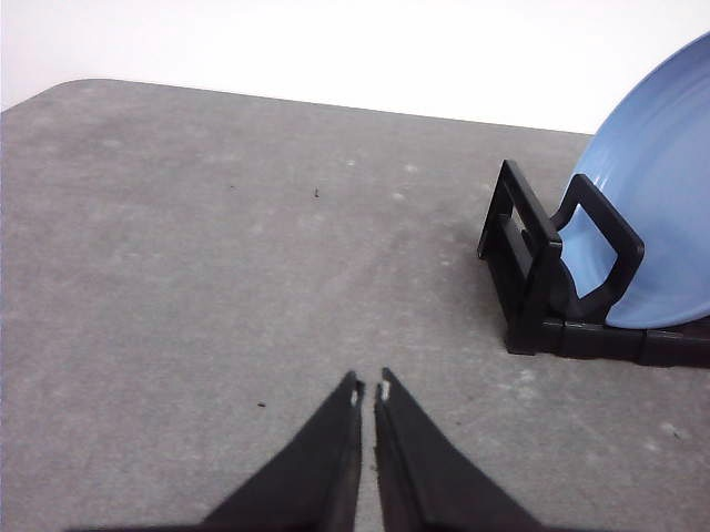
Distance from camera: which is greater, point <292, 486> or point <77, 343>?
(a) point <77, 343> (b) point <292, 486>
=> (a) point <77, 343>
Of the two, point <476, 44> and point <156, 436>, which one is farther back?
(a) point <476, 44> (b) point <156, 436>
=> (a) point <476, 44>
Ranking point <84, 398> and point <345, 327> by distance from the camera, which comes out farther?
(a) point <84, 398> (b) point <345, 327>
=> (b) point <345, 327>
